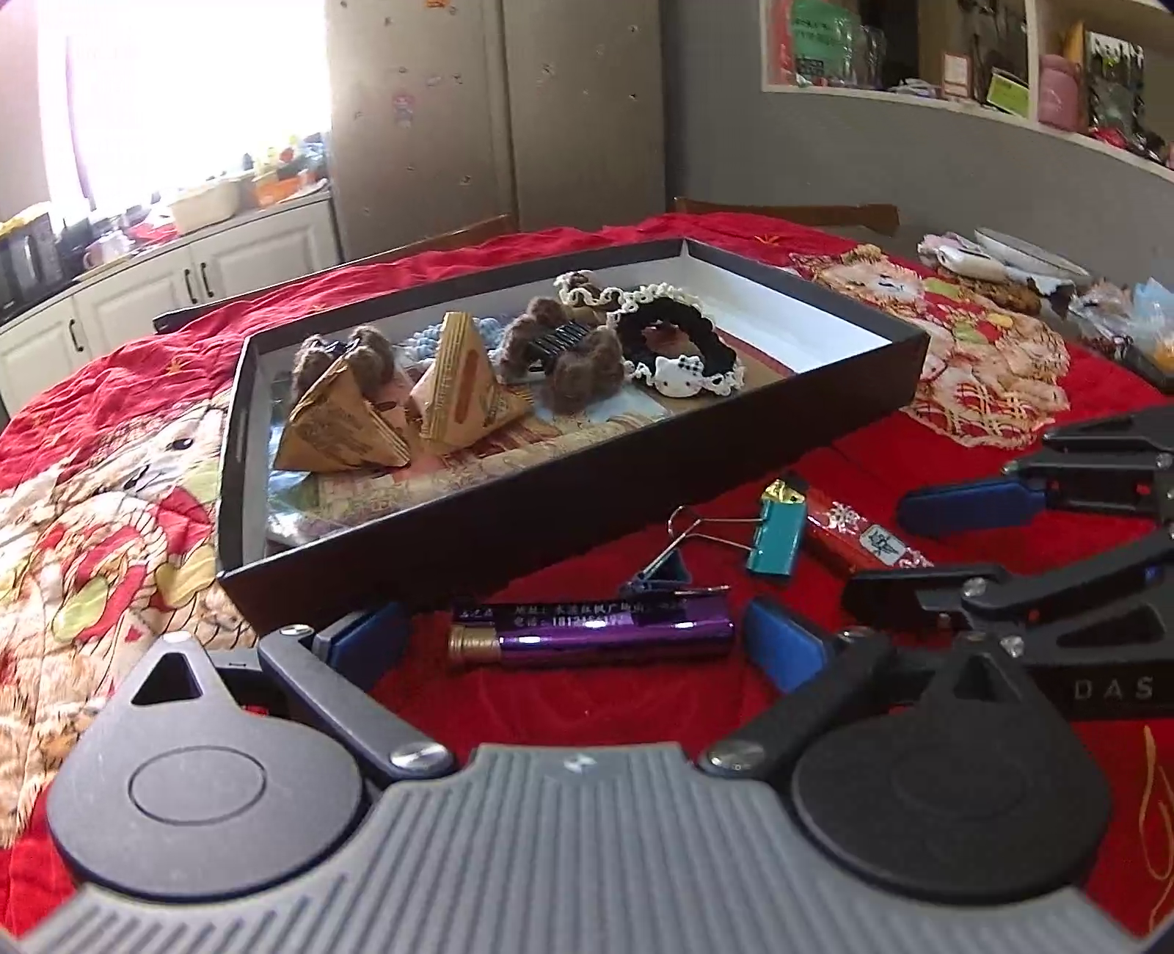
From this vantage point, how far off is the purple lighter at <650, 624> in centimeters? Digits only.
14.6

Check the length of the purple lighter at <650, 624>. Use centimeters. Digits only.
8.0

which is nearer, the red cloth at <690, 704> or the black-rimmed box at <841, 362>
red cloth

